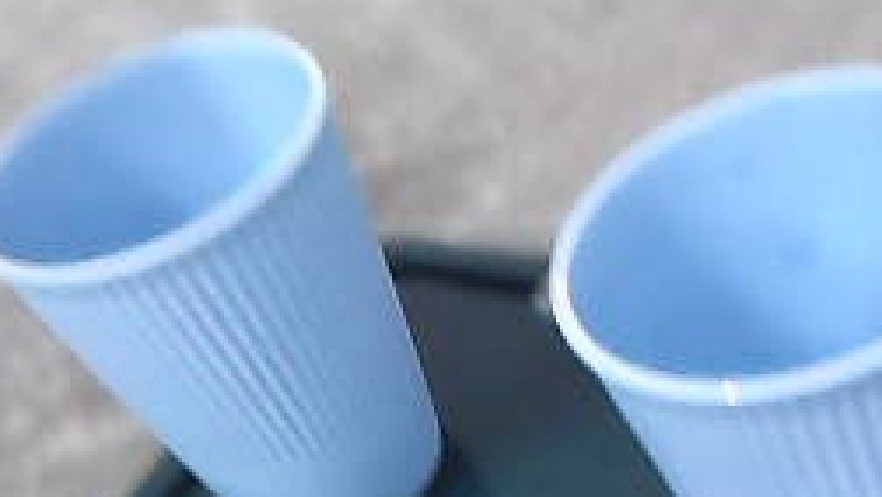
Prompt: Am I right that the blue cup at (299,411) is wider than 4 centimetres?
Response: Yes

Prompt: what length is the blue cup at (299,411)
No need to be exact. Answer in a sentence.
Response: The overall length of the blue cup at (299,411) works out to 12 centimetres.

